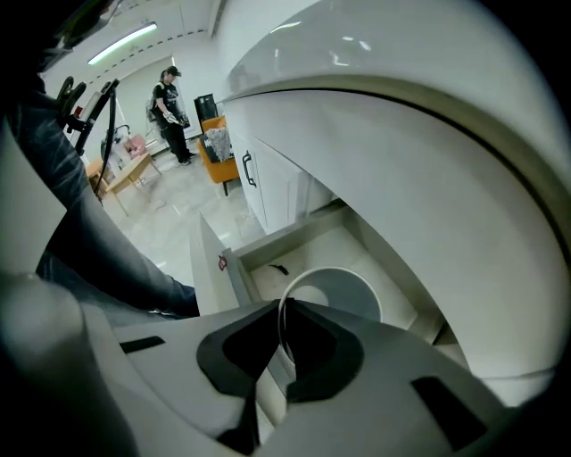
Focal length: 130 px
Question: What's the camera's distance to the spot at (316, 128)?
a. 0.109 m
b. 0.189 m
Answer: a

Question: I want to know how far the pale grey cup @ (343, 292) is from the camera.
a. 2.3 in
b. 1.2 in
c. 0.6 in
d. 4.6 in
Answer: d

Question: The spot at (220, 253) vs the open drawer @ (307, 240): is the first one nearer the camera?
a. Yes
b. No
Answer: a

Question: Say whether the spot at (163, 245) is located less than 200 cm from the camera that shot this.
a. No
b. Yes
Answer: b

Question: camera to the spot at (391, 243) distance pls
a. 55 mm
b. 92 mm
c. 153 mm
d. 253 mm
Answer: b

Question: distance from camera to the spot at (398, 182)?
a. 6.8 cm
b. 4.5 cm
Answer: a

